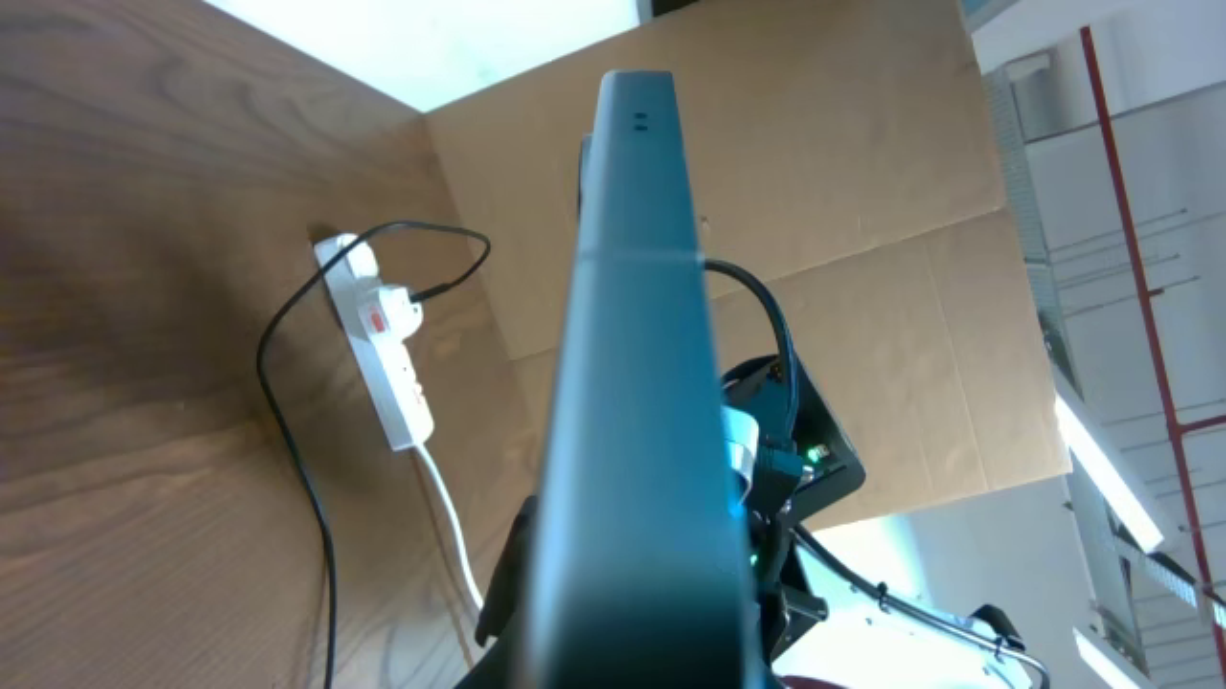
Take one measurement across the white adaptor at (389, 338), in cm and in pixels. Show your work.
True span ≈ 19.4 cm
Edges: (354, 249), (429, 436)
Apparent span = sqrt((429 - 354)^2 + (436 - 249)^2) = 201 px
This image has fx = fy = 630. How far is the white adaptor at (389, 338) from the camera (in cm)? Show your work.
Distance from the camera = focal length * true span / apparent span = 630 * 19.4 / 201 = 60.8 cm
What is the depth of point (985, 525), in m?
3.556
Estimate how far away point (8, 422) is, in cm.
28.2
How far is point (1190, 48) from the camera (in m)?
2.741
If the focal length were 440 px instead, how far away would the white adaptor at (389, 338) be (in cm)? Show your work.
Distance from the camera = focal length * true span / apparent span = 440 * 19.4 / 201 = 42.5 cm
